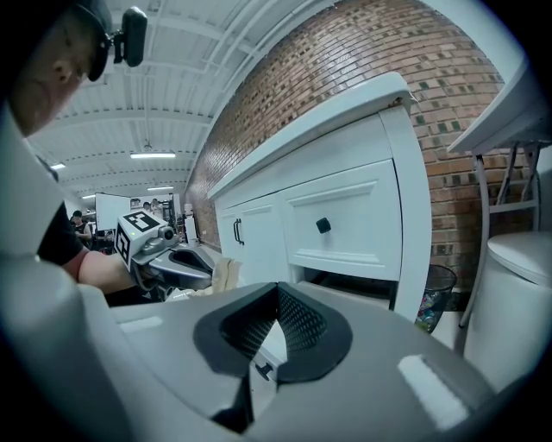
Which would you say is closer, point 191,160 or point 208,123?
point 208,123

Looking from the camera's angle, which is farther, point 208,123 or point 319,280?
point 208,123

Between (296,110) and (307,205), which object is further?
(296,110)

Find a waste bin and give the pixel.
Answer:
(435,295)

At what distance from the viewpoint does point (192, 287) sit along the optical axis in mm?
155

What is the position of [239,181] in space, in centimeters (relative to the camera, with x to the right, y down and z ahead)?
(-16.5, -16.5, 54.4)

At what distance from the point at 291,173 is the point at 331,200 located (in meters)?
0.14

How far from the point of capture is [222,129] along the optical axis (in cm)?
177.2

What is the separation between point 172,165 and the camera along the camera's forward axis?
11.305 ft

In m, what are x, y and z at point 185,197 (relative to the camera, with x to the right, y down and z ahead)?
(-3.270, -0.791, 4.034)

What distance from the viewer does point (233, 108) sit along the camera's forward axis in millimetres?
1463

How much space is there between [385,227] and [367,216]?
3.8cm

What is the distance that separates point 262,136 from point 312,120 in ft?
3.49

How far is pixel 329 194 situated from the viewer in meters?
0.27

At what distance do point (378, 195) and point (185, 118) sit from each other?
3.35 meters

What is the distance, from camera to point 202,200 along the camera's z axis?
9.706 ft

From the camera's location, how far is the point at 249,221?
53.4cm

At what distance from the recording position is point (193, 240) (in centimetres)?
353.0
